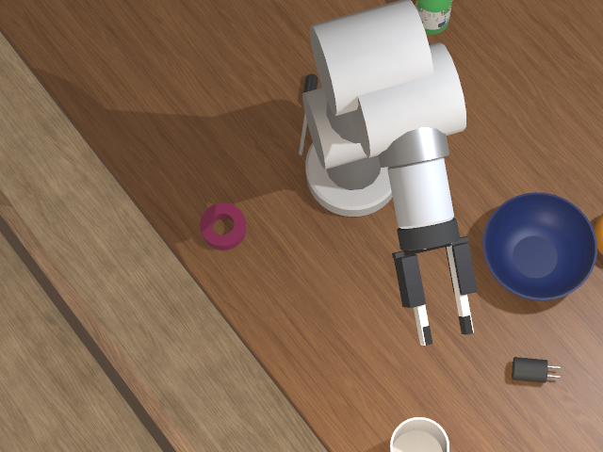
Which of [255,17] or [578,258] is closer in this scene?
[578,258]

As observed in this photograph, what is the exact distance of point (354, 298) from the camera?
195.1cm

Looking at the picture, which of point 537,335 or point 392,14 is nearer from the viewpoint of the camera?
point 392,14

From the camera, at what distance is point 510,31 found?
208.5cm

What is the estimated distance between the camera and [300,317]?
194.4cm

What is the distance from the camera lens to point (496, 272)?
1929 mm

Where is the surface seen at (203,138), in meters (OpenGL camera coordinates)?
(-0.143, 0.127, -2.038)

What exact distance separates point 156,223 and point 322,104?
13.66 inches

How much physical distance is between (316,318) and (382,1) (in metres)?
0.505

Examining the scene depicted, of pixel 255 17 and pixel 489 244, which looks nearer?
pixel 489 244

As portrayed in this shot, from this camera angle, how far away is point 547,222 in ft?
6.460

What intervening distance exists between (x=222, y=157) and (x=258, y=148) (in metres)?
0.054

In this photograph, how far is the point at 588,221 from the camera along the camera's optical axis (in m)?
1.925

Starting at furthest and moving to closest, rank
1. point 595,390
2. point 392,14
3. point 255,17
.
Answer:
1. point 255,17
2. point 595,390
3. point 392,14

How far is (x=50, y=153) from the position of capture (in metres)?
2.873

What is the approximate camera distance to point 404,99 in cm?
152.3

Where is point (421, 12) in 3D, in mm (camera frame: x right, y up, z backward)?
(175, 311, -2038)

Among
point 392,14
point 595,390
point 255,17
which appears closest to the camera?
point 392,14

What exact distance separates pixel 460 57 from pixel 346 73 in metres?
0.605

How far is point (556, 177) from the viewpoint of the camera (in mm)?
2005

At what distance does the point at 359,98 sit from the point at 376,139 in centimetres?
5.0

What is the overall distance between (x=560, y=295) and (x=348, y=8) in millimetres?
544

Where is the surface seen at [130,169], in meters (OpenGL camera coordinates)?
(-0.247, 0.081, -2.025)
